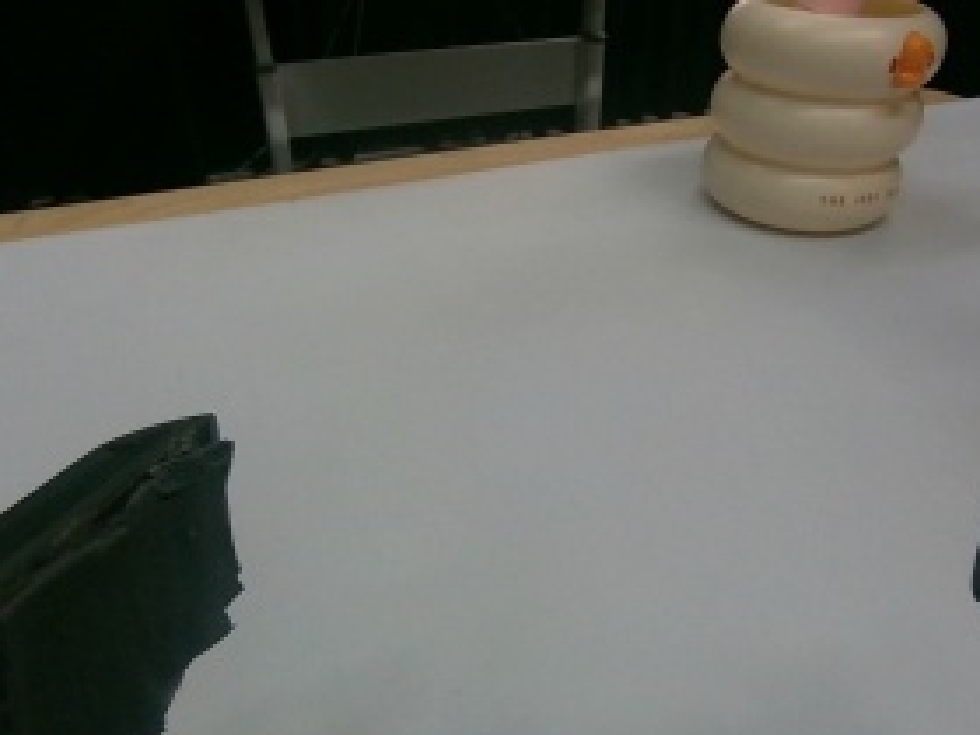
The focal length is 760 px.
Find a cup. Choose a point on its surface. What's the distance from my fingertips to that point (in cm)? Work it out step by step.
Where the fingertips would meet: at (596, 470), depth ≈ 11.4 cm
Cup: at (820, 120), depth ≈ 34.8 cm
Forward = object depth − fingertip depth = 34.8 − 11.4 = 23.4 cm
Right of the fingertips ≈ 12.3 cm
Down from the fingertips ≈ -14.6 cm
Distance = √(forward² + right² + down²) = √(23.4² + 12.3² + (-14.6)²) = 30.2 cm
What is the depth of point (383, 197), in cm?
41.6
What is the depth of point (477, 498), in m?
0.231
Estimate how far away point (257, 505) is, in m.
0.228
